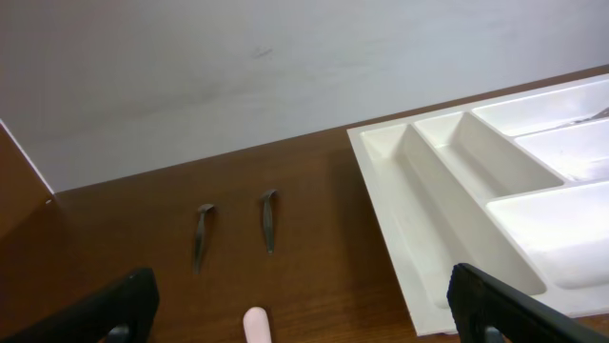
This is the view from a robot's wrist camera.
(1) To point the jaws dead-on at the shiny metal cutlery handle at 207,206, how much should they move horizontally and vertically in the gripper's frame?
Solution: 5.8 inches left, 7.1 inches down.
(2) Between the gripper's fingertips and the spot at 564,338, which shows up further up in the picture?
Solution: The gripper's fingertips.
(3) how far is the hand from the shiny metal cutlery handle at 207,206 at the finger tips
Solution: About 15.8 inches.
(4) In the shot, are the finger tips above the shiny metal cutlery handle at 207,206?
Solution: No.
